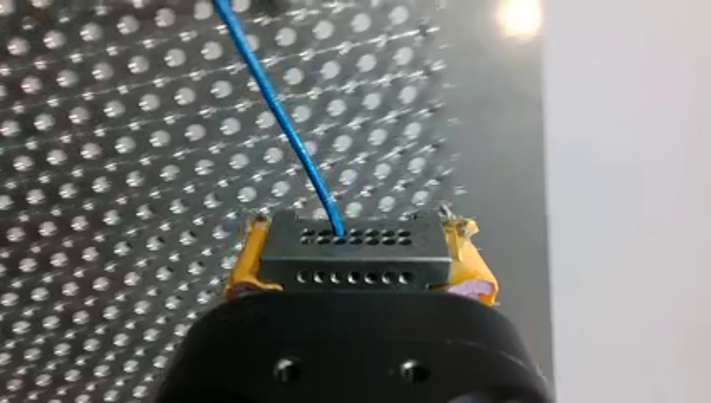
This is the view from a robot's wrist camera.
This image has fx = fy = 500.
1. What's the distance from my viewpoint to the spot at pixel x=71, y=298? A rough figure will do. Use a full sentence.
As far as I can tell, the spot at pixel x=71, y=298 is 317 millimetres from the camera.
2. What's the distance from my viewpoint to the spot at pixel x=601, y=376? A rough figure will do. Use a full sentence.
As far as I can tell, the spot at pixel x=601, y=376 is 371 millimetres from the camera.
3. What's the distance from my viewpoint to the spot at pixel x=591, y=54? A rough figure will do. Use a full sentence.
As far as I can tell, the spot at pixel x=591, y=54 is 294 millimetres from the camera.
